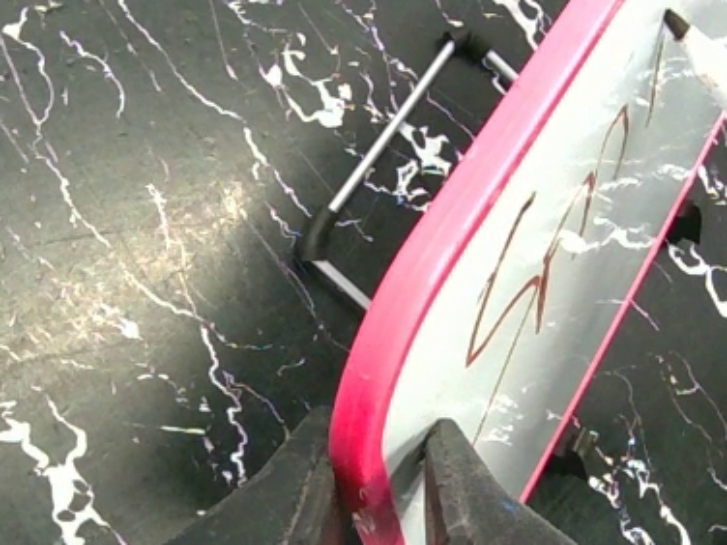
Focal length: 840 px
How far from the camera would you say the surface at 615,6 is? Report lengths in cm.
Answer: about 12.4 cm
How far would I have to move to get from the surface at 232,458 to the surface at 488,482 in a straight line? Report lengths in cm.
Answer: about 24.8 cm
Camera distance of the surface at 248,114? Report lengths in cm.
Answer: about 37.2 cm
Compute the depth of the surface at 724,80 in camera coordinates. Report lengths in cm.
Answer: about 17.7 cm
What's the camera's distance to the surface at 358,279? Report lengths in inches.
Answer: about 14.8 in
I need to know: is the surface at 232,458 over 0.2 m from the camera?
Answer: yes
